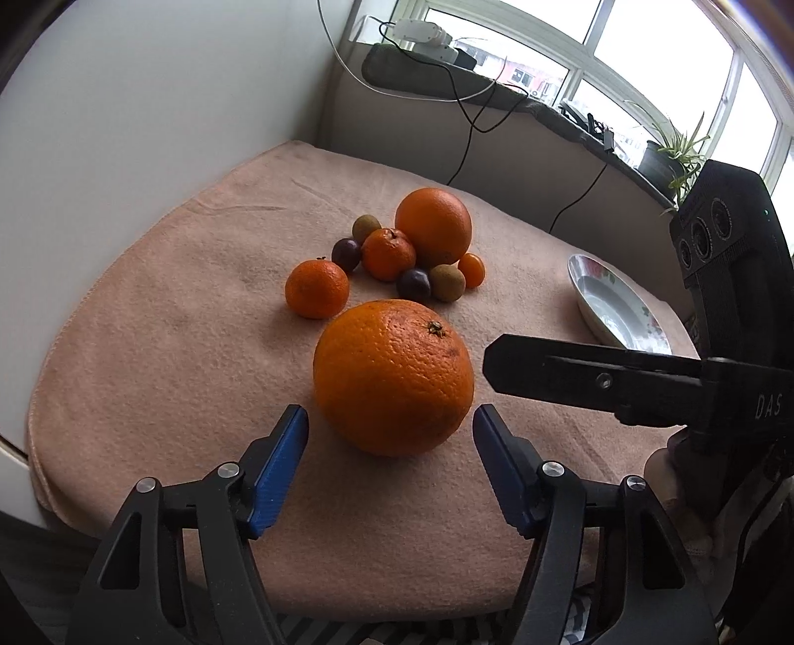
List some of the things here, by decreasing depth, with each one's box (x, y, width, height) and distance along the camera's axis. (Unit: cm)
1. white floral plate: [568, 254, 104, 101], 30.8 cm
2. large orange fruit: [395, 188, 77, 80], 22.0 cm
3. dark purple grape: [331, 238, 30, 35], 20.6 cm
4. large orange fruit: [361, 228, 55, 54], 20.6 cm
5. dark purple grape: [396, 268, 35, 35], 20.3 cm
6. large orange fruit: [284, 258, 65, 62], 16.1 cm
7. large orange fruit: [313, 300, 161, 156], 10.5 cm

